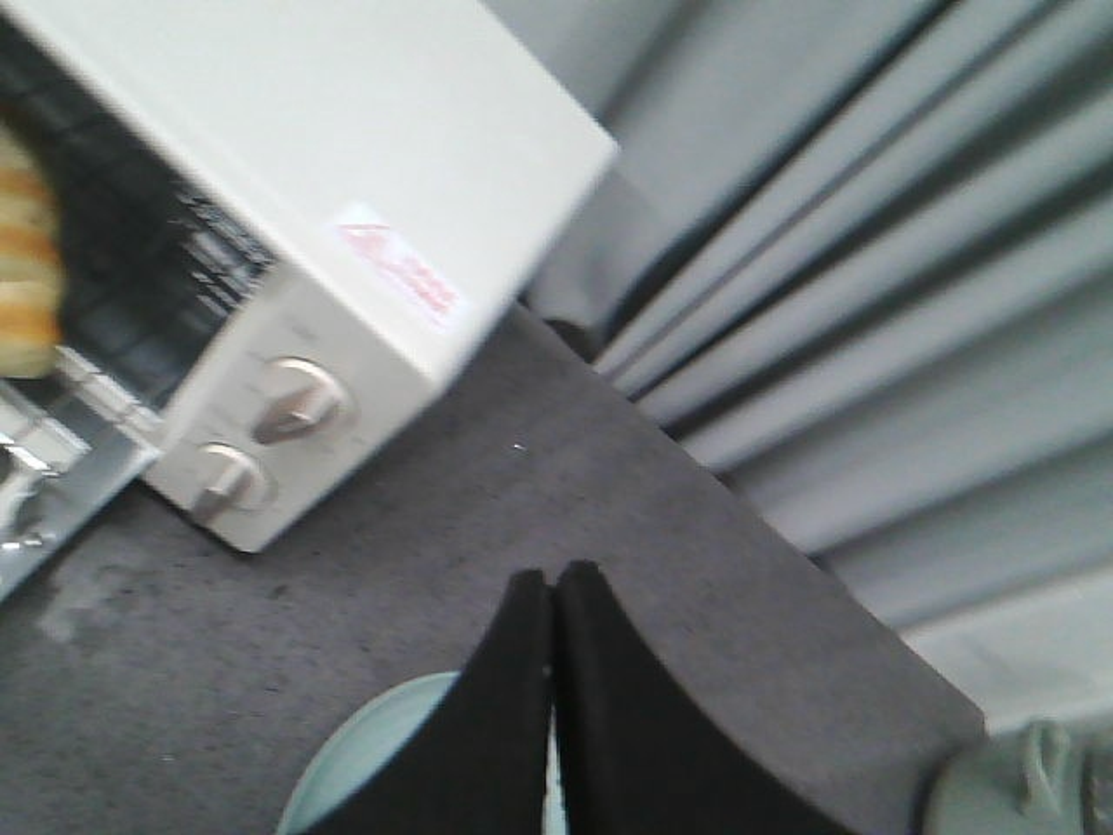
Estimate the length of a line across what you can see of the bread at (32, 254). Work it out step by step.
Real size ≈ 8.5 cm
Edges: (32, 155), (32, 376)
Size in pixels = 376 − 155 = 221 px
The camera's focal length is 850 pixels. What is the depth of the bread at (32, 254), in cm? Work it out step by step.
Distance from the camera = focal length × real size / size in pixels = 850 × 8.5 / 221 = 32.7 cm
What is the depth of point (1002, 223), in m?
0.54
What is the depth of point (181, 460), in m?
0.36
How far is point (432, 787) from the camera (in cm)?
6.6
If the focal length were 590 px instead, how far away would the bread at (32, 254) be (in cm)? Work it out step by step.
Distance from the camera = focal length × real size / size in pixels = 590 × 8.5 / 221 = 22.7 cm
